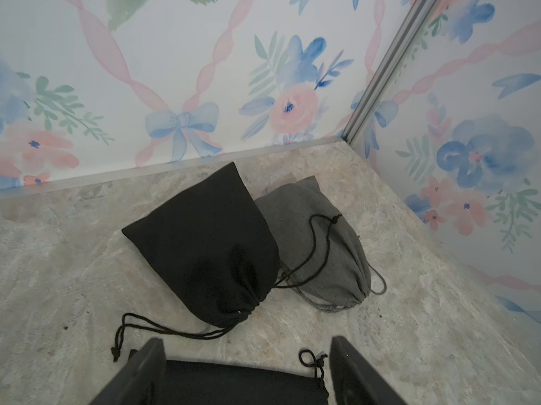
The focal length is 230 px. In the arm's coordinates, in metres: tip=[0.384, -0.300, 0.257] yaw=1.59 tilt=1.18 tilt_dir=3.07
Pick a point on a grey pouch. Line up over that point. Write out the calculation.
Grey pouch: at (342, 282)
Going straight down, the gripper lands at: (207, 398)
Gap right in the picture: about 0.182 m
Gap up in the picture: about 0.129 m
Picture right, in the arm's axes = (cos(yaw), sin(yaw)) = (cos(1.59), sin(1.59)) = (-0.019, 1.000)
Picture up, in the arm's axes = (-sin(yaw), cos(yaw)) = (-1.000, -0.019)
Move = gap right * picture right + gap up * picture up = 0.182 * (-0.019, 1.000) + 0.129 * (-1.000, -0.019) = (-0.132, 0.180) m
New position = tip + move = (0.384, -0.300) + (-0.132, 0.180) = (0.252, -0.120) m
Distance to move = sqrt((-0.132)^2 + 0.180^2) = 0.223 m
Lined up to begin with (within 0.02 m)? 0.223 >= 0.02, so no
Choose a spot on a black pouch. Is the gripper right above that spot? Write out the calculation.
Black pouch: at (205, 241)
Going straight down, the gripper lands at: (207, 398)
Gap right in the picture: about -0.024 m
Gap up in the picture: about 0.144 m
Picture right, in the arm's axes = (cos(yaw), sin(yaw)) = (cos(1.59), sin(1.59)) = (-0.019, 1.000)
Picture up, in the arm's axes = (-sin(yaw), cos(yaw)) = (-1.000, -0.019)
Move = gap right * picture right + gap up * picture up = -0.024 * (-0.019, 1.000) + 0.144 * (-1.000, -0.019) = (-0.144, -0.027) m
New position = tip + move = (0.384, -0.300) + (-0.144, -0.027) = (0.240, -0.327) m
Distance to move = sqrt((-0.144)^2 + (-0.027)^2) = 0.147 m
Lined up (within 0.02 m)? 0.147 >= 0.02, so no
